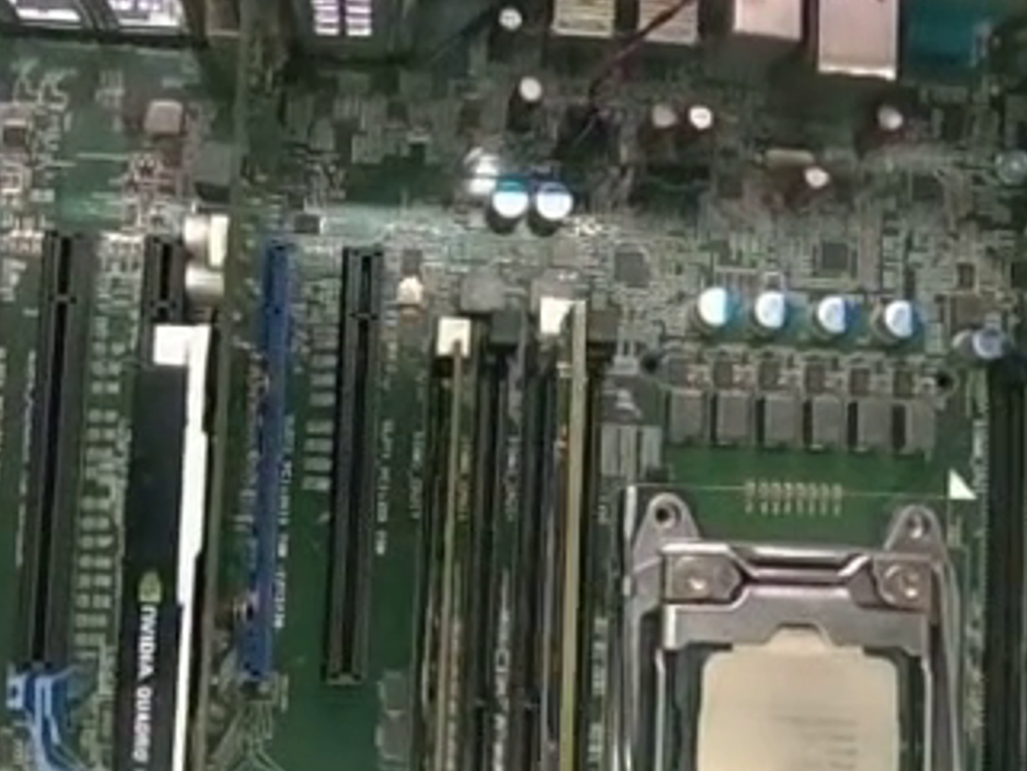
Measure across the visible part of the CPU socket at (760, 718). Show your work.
Real size ≈ 7.0 cm
Opposite edges: (638, 718), (958, 718)
Size in pixels = 958 - 638 = 320 px
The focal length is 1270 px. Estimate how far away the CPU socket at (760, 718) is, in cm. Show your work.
Depth = focal length * real size / size in pixels = 1270 * 7.0 / 320 = 27.8 cm
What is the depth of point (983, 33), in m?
0.283
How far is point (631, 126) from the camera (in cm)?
27.9
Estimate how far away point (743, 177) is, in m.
0.282
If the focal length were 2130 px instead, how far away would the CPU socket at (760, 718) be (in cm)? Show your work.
Depth = focal length * real size / size in pixels = 2130 * 7.0 / 320 = 46.6 cm
